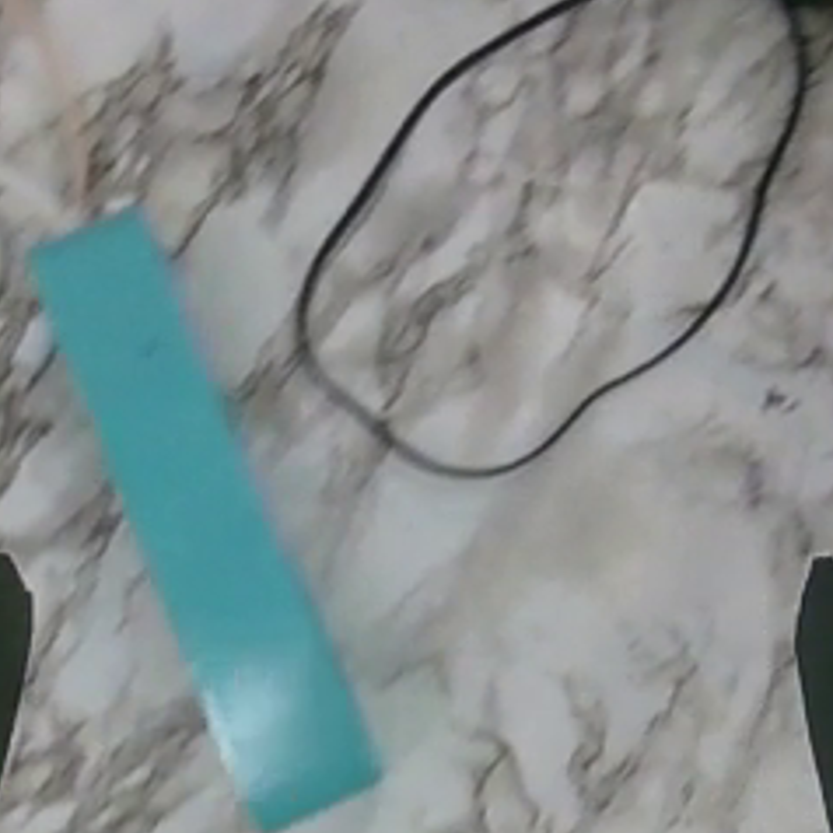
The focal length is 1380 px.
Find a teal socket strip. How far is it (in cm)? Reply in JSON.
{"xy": [197, 516], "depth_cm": 33.0}
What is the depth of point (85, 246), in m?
0.343
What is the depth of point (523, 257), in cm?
39.2
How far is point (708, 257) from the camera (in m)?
0.392
